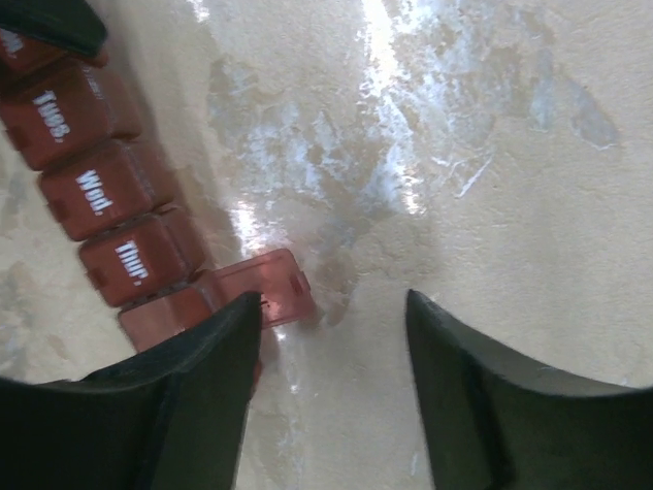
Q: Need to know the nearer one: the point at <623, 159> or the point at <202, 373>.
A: point at <202, 373>
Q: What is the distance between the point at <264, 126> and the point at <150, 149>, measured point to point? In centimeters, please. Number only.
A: 4.8
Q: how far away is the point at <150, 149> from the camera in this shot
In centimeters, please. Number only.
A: 16.0
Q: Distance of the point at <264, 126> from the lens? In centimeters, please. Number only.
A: 17.7
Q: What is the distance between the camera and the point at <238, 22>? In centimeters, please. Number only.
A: 17.2
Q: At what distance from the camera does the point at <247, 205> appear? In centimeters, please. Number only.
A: 18.2
